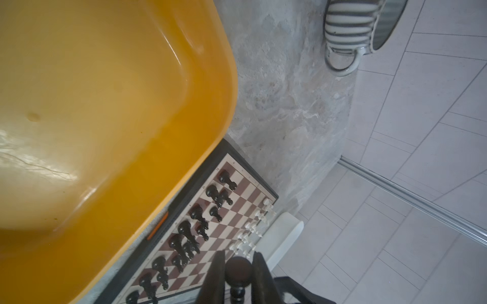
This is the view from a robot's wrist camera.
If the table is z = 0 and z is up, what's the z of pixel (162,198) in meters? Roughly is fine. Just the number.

0.07

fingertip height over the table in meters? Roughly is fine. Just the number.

0.14

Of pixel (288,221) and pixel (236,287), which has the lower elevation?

pixel (288,221)

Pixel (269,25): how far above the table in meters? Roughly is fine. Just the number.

0.00

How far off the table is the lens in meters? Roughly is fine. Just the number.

0.17

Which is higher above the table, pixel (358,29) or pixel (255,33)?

pixel (358,29)

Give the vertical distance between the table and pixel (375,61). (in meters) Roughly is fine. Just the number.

0.02

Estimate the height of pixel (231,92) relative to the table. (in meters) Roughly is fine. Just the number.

0.07

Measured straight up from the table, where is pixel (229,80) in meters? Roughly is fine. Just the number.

0.06

